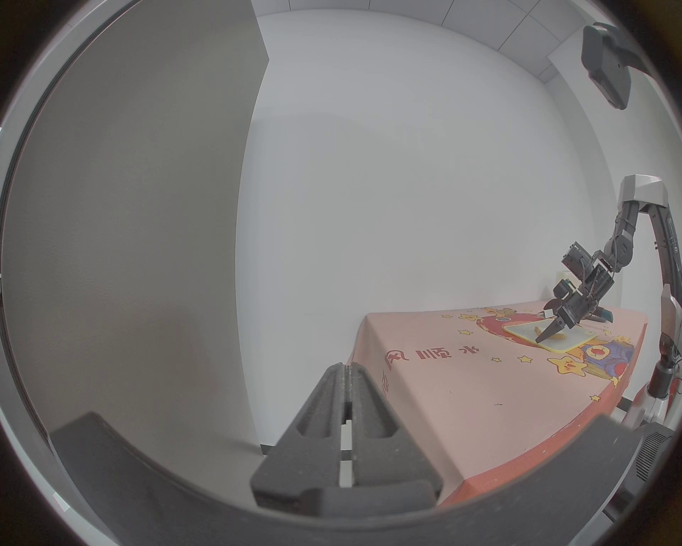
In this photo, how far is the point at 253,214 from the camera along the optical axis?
620 mm

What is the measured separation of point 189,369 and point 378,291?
1.890 feet

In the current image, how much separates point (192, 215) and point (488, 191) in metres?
1.027

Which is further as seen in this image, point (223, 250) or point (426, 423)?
point (223, 250)

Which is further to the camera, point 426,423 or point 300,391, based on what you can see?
point 300,391

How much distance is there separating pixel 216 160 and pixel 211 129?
6.9 centimetres

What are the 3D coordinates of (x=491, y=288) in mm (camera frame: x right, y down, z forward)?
(653, 72, 659)

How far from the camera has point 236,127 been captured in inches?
14.20

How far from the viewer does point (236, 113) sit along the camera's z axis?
344 millimetres

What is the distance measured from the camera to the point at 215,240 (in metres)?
0.354

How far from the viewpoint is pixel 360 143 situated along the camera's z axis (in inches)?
24.39

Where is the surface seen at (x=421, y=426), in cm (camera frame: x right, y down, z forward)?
(9.6, 18.2, 16.7)

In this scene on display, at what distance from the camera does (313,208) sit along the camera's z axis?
0.627 meters

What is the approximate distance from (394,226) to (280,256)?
0.419 meters

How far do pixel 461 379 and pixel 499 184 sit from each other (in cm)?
89.7

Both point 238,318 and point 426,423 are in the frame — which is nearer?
point 426,423

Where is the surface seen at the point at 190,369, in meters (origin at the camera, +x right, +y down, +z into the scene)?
(-0.269, 0.176, 0.251)

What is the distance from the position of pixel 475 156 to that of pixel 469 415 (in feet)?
3.116

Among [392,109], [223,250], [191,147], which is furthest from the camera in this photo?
[392,109]

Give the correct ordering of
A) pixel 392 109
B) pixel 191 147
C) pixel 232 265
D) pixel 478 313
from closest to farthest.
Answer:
1. pixel 191 147
2. pixel 232 265
3. pixel 478 313
4. pixel 392 109

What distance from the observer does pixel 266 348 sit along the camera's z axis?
642 millimetres

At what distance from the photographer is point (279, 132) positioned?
1.993 feet

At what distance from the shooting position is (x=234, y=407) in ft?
1.225
